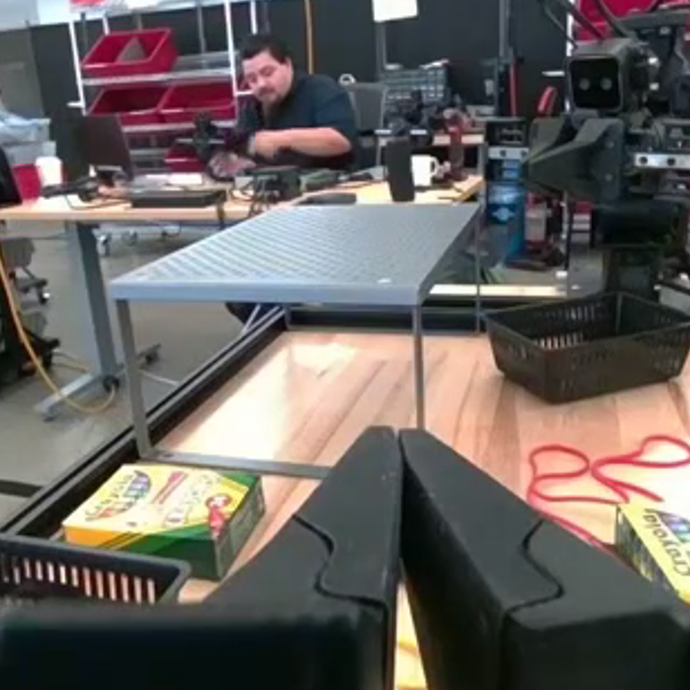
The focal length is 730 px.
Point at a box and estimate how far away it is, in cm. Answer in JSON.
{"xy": [171, 511], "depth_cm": 41.7}
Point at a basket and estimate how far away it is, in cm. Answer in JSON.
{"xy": [603, 343], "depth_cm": 58.0}
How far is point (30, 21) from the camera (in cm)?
465.3
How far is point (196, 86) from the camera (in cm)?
445.1
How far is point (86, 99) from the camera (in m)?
4.691
